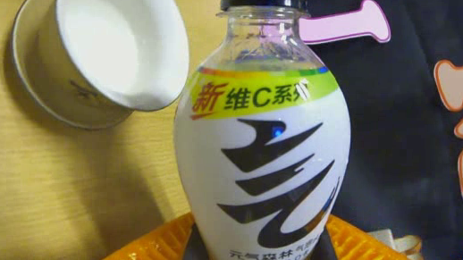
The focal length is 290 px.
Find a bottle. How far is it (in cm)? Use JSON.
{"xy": [261, 126], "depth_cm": 7.8}
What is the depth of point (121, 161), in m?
0.18
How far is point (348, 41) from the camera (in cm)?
69.9
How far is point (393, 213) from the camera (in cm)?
61.5
